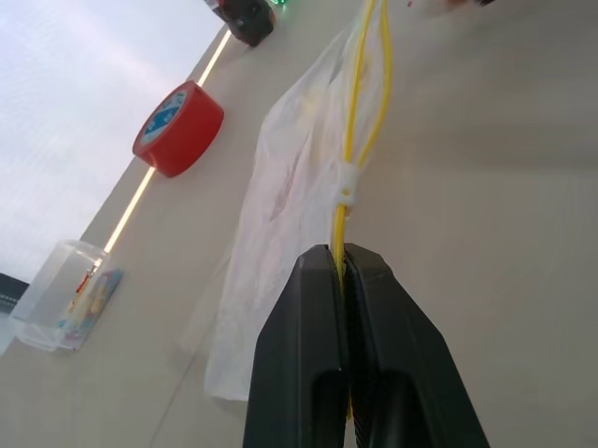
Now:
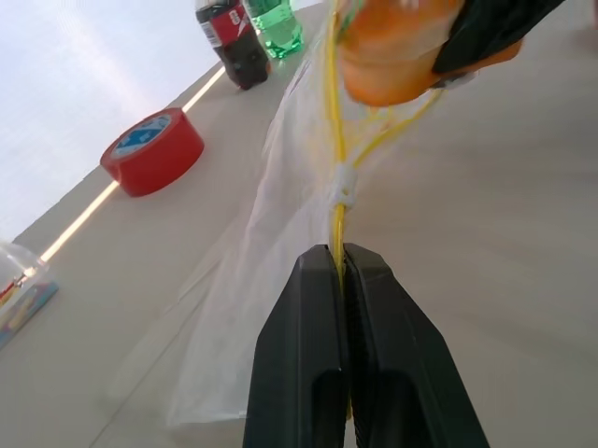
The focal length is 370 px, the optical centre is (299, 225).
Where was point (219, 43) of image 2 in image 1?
[216, 4]
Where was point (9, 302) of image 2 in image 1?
[86, 291]
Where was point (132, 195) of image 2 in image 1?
[168, 176]
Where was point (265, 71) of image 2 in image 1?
[270, 21]
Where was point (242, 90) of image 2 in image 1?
[251, 47]
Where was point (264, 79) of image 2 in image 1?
[271, 30]
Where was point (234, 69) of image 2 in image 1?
[237, 27]
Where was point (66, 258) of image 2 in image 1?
[125, 244]
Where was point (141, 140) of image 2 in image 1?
[166, 121]
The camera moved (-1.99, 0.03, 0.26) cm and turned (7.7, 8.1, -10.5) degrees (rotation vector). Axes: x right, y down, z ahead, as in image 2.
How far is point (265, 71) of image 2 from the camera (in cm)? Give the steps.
Match in image 1: (270, 21)
Lens distortion: small
Without the rotation = (270, 21) rotated by (-7.7, -8.1, 10.5) degrees = (252, 73)
Shift in x = 252 - 265 = -13 px
Pixels from centre = 252 - 299 = -47 px
Depth = (focal length * move right - pixels from centre * move ahead) / shift = (370 * (-1.99) - (-47) * 0.26) / (-13) = (-736.3 - (-12.22)) / (-13) = -724.08 / (-13) = 55.7 cm
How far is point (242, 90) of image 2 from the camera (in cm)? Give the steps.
Match in image 1: (251, 47)
Lens distortion: small
Without the rotation = (251, 47) rotated by (-7.7, -8.1, 10.5) degrees = (229, 91)
Shift in x = 229 - 242 = -13 px
Pixels from centre = 229 - 299 = -70 px
Depth = (focal length * move right - pixels from centre * move ahead) / shift = (370 * (-1.99) - (-70) * 0.26) / (-13) = (-736.3 - (-18.2)) / (-13) = -718.1 / (-13) = 55.2 cm
